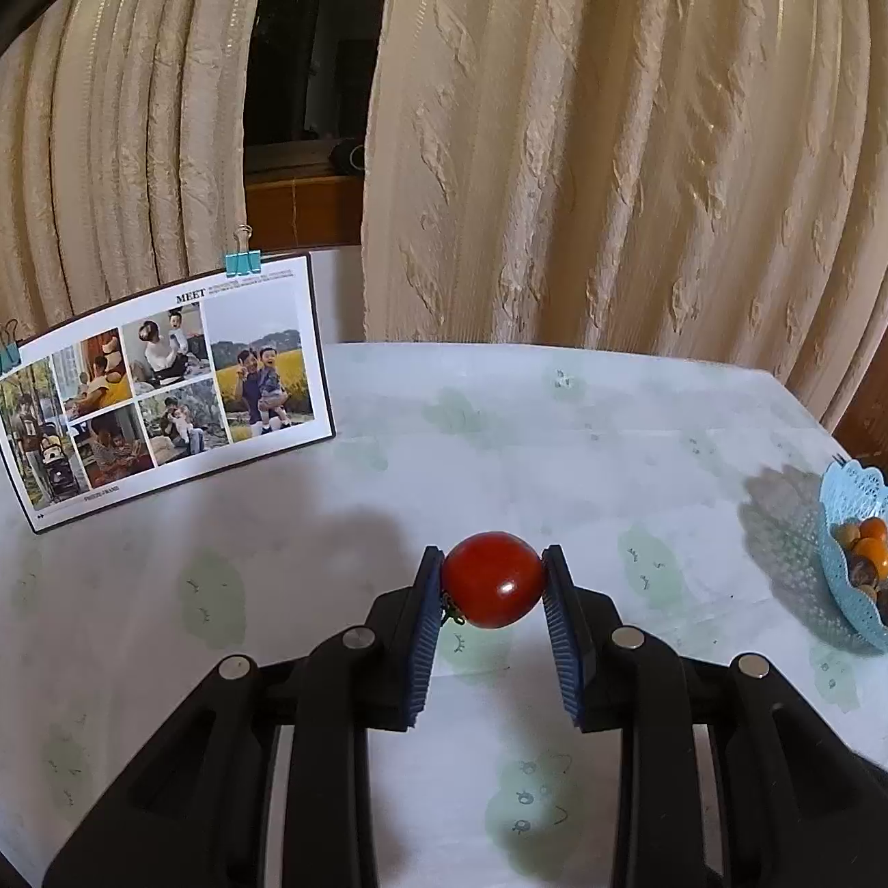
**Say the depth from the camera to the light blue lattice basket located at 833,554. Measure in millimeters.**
Around 221 mm.

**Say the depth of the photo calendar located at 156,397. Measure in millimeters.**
Around 226 mm.

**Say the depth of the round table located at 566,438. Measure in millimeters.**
Around 352 mm.

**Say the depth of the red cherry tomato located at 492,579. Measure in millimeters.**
Around 108 mm.

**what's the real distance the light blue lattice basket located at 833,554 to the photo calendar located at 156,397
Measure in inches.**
It's about 19.5 in.

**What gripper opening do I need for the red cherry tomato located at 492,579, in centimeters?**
Maybe 2.7 cm.

